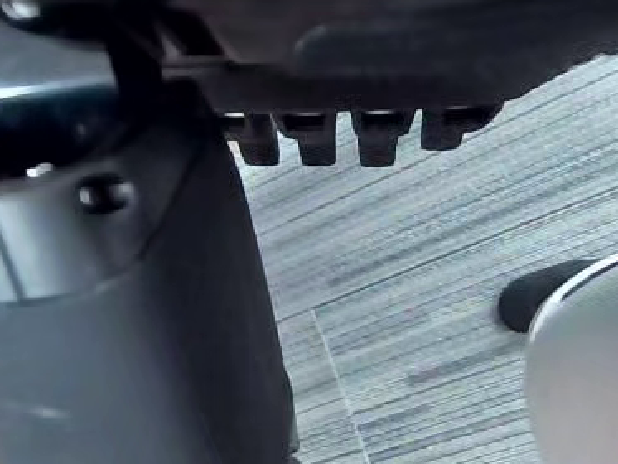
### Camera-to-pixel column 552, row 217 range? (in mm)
Somewhere near 538 millimeters.

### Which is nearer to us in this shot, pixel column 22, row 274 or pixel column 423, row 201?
Pixel column 22, row 274 is nearer the lens.

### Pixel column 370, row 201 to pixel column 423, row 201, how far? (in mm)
Best guess: 62 millimeters.

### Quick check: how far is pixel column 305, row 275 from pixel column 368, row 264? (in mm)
80 millimeters

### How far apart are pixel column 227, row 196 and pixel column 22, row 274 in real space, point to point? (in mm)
Straight line: 28 millimeters.

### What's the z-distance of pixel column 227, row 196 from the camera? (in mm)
Depth: 67 millimeters.

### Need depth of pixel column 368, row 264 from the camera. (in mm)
596 millimeters.

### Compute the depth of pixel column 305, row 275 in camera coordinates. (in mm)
I'd estimate 617 millimeters.

